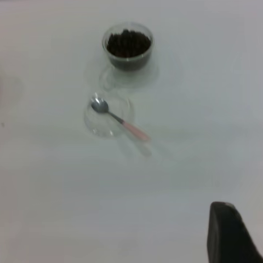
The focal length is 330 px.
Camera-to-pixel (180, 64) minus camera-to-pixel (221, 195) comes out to 137mm.
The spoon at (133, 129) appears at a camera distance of 553mm.
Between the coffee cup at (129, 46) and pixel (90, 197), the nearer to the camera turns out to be pixel (90, 197).
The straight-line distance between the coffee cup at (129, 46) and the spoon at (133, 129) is 145mm.
